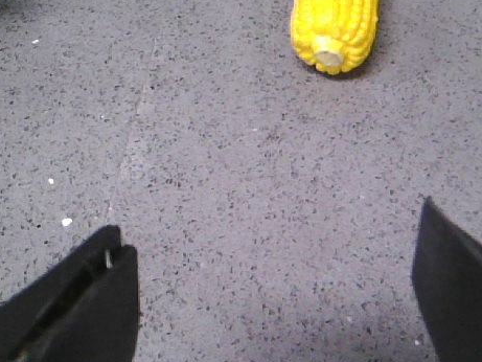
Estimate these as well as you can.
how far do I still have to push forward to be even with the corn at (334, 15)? Still 19.3cm.
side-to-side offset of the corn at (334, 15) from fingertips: My estimate is 3.6cm right.
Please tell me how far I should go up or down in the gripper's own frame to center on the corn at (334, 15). Move 2.3cm up.
